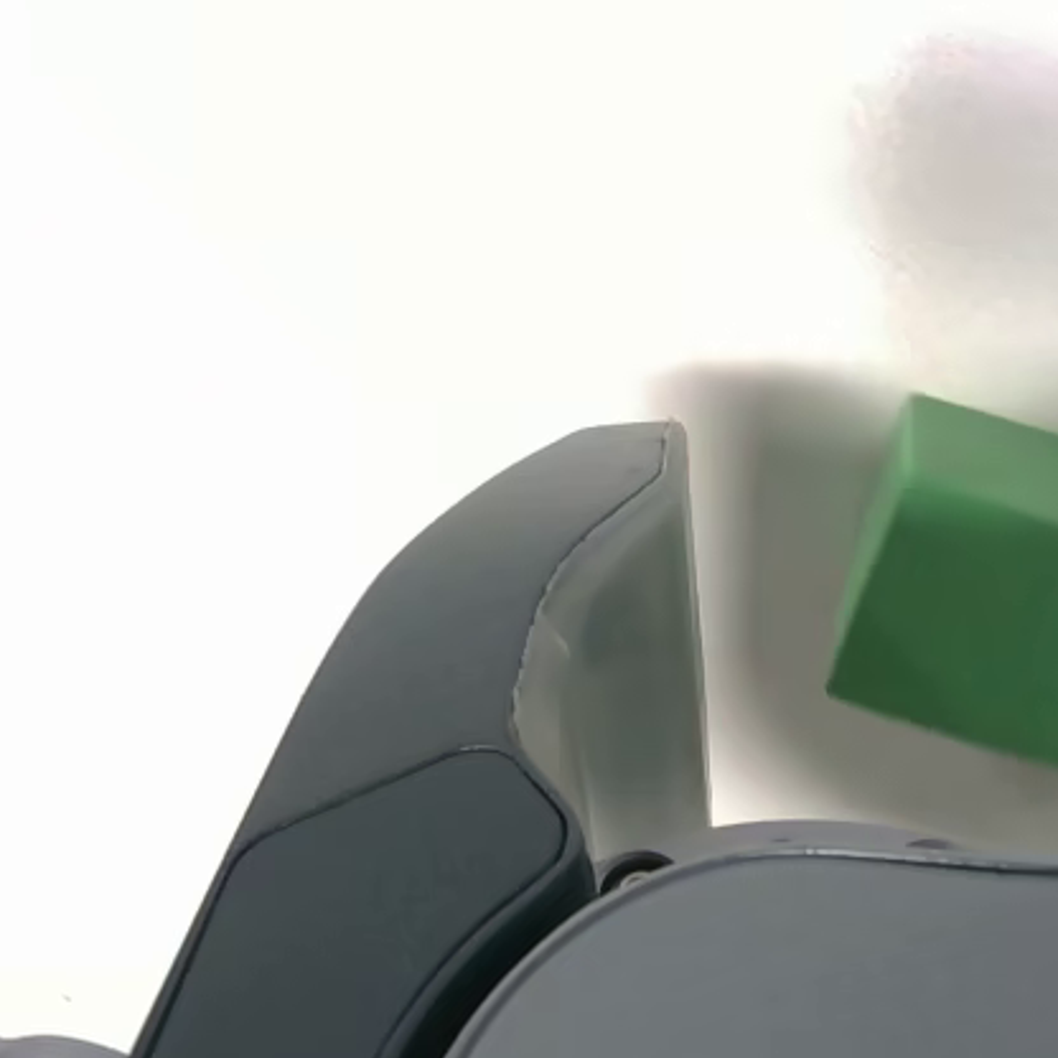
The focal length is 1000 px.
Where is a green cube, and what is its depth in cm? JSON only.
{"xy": [995, 583], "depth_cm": 14.4}
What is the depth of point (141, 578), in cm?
23.3
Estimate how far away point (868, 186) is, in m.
0.161
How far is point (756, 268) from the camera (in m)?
0.171
